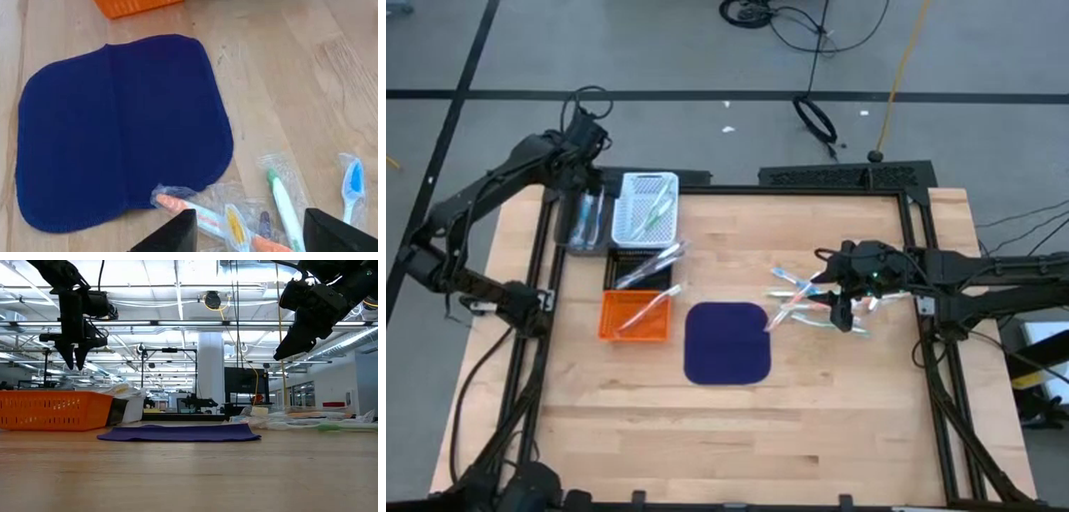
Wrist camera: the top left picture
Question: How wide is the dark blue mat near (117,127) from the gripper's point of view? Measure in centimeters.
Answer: 19.0 cm

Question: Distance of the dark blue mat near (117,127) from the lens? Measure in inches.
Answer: 11.7 in

